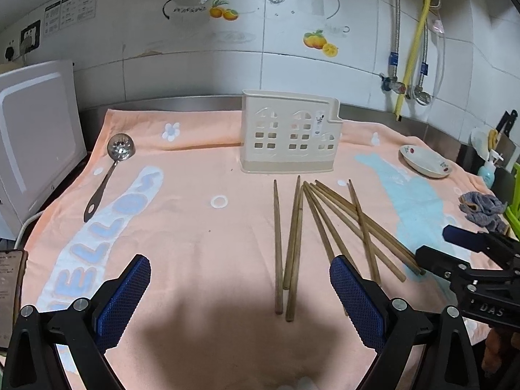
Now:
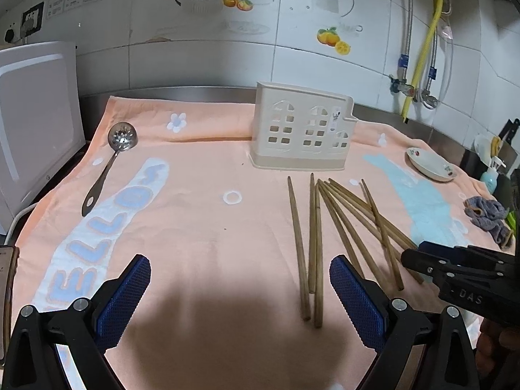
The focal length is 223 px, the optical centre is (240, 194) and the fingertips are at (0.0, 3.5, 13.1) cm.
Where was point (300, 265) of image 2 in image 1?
[277, 264]
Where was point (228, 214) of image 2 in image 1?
[215, 218]
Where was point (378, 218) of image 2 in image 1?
[361, 217]
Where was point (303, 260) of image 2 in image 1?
[281, 258]
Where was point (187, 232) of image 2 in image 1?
[176, 235]
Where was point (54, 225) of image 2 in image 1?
[59, 231]
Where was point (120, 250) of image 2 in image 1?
[117, 252]
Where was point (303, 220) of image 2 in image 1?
[285, 221]
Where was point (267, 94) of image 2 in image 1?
[250, 103]
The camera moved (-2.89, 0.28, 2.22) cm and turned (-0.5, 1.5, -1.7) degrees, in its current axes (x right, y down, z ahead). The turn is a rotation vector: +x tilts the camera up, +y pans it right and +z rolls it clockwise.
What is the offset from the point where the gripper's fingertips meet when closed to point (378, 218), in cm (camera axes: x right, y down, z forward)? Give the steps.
Match in image 1: (361, 217)
Lens distortion: too large to triangulate
Depth by eye: about 28.0 cm
Right of the camera: about 20.1 cm
Down from the camera: about 3.5 cm
From the fingertips = (right, down, depth) - fingertips = (20.1, 3.5, 28.0) - (0.0, 3.5, 13.1) = (20.1, 0.0, 14.9) cm
Is that point where the fingertips would close? no
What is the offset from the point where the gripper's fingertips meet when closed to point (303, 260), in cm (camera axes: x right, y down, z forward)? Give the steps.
Match in image 1: (281, 258)
Lens distortion: too large to triangulate
Depth by eye: about 22.1 cm
Right of the camera: about 6.7 cm
Down from the camera: about 6.9 cm
From the fingertips = (right, down, depth) - fingertips = (6.7, 6.9, 22.1) - (0.0, 3.5, 13.1) = (6.7, 3.4, 9.0) cm
Is that point where the fingertips would close? no
